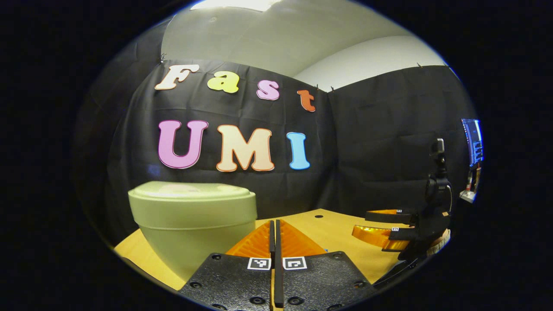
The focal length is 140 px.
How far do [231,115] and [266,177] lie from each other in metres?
0.49

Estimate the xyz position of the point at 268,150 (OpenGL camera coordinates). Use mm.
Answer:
(-36, 55, -861)

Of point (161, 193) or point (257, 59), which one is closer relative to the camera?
point (161, 193)

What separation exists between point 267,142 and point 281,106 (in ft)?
1.18

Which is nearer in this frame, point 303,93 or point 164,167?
point 164,167

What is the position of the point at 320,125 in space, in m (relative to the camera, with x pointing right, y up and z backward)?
(0.399, 0.331, -1.118)

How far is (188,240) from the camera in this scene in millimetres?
129

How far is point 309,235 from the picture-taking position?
21.12 inches

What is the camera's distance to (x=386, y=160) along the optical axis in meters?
0.76

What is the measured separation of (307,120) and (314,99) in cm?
32.0

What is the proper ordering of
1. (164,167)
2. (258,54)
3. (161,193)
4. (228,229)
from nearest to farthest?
1. (161,193)
2. (228,229)
3. (164,167)
4. (258,54)

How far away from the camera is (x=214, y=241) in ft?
0.50

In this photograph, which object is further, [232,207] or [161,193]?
[232,207]

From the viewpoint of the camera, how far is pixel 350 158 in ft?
3.38

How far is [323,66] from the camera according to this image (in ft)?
4.87

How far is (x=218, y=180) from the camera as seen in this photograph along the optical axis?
69.6cm

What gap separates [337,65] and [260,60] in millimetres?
1257

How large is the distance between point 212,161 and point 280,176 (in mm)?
426

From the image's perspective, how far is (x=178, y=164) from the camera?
0.60 metres

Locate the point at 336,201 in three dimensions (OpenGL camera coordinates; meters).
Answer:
(0.548, -0.431, -1.089)

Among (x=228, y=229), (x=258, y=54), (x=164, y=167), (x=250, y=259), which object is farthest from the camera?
(x=258, y=54)

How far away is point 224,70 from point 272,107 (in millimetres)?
538

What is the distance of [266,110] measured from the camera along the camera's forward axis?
2.976 ft
